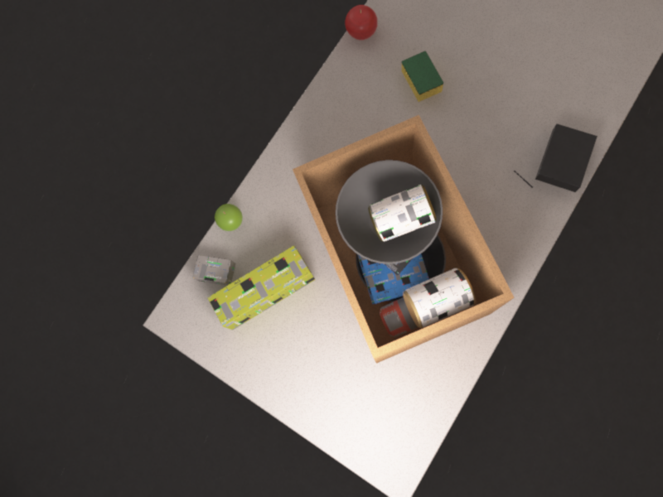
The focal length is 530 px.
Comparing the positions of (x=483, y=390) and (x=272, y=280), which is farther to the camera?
(x=483, y=390)

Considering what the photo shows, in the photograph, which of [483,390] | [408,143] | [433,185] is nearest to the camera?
[433,185]

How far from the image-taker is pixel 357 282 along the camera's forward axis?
1152 mm

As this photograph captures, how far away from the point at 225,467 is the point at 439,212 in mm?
1260

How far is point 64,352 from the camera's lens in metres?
1.93

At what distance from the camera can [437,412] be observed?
107.2 centimetres

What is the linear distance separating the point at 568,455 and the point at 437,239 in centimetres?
103.3

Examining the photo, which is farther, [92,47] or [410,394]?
[92,47]

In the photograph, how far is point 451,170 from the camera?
3.927 ft

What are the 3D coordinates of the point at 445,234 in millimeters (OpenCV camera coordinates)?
(246, -30, 1143)

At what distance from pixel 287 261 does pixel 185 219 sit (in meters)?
1.03

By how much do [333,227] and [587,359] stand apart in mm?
1081

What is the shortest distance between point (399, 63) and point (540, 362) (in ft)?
3.56

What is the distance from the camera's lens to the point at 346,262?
116.6 cm

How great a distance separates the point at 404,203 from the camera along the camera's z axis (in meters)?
0.95

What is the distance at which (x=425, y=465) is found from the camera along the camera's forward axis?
1.05 metres

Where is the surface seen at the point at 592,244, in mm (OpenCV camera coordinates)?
(903, -13, 1829)

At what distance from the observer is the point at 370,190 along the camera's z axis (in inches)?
41.11

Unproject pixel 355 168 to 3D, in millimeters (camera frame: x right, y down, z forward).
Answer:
(48, -163, 1079)

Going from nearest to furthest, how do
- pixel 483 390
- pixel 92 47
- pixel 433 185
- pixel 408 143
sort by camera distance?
pixel 433 185 < pixel 408 143 < pixel 483 390 < pixel 92 47

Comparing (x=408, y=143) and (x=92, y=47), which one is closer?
(x=408, y=143)

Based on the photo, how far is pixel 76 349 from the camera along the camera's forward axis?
6.322 feet

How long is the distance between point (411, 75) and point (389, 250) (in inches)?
17.94
